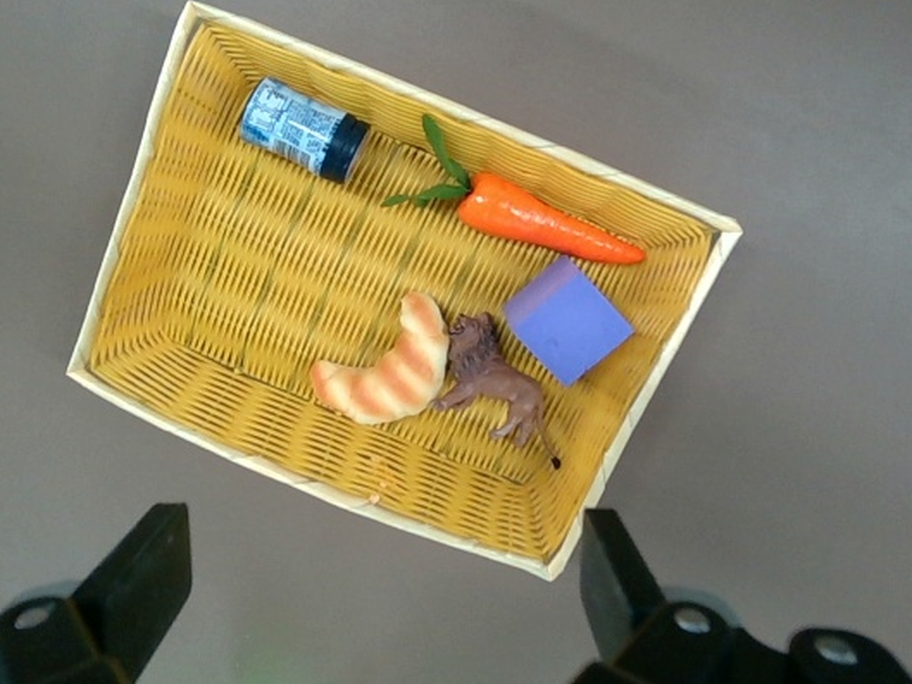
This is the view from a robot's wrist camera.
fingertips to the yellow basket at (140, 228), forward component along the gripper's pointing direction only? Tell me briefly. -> That'd be 30.7 centimeters.
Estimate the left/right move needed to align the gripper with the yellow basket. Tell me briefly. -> Should be 19.1 centimeters left.
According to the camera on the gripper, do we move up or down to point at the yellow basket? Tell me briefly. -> That's a move up.
